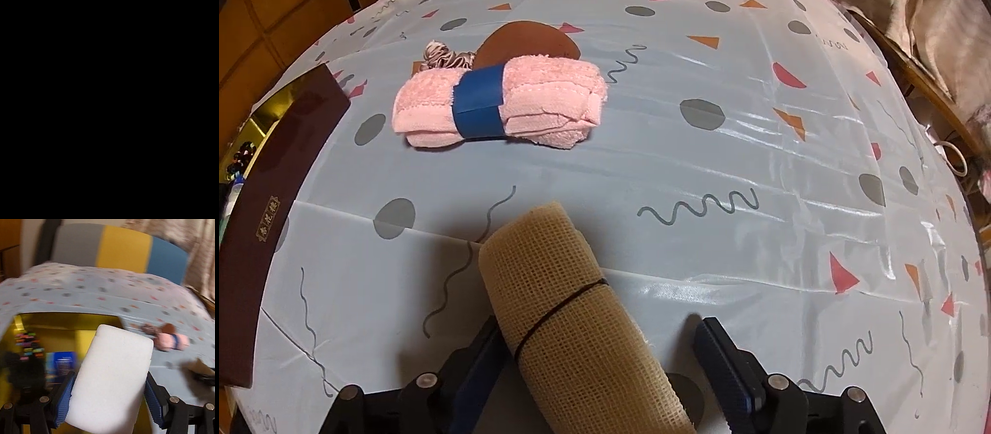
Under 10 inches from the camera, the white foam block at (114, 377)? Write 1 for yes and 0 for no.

1

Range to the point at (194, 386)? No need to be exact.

10 inches

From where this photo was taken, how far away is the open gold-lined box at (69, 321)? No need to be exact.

12 inches

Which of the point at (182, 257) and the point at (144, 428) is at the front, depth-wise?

the point at (144, 428)

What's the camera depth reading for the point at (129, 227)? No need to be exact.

37 inches

